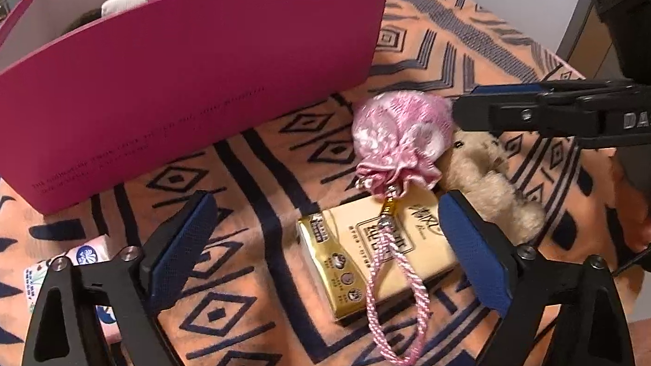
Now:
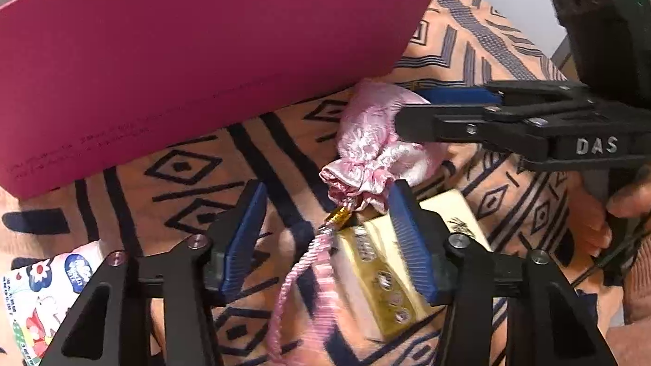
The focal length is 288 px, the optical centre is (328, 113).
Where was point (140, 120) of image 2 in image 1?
[138, 141]
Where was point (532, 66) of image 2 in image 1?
[522, 55]
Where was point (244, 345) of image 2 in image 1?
[222, 326]
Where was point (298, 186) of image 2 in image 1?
[273, 189]
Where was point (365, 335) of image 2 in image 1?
[330, 318]
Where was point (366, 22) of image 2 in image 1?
[318, 38]
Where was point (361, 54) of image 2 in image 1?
[324, 67]
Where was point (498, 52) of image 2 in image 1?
[483, 47]
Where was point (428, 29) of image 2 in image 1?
[406, 36]
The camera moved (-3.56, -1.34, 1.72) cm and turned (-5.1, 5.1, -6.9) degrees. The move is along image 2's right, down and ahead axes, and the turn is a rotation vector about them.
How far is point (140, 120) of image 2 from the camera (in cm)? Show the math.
Same point in image 1: (138, 141)
Lens distortion: too large to triangulate
Estimated depth ≈ 11.3 cm
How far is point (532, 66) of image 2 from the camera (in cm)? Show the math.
Same point in image 1: (522, 55)
Lens distortion: too large to triangulate
Estimated depth ≈ 30.9 cm
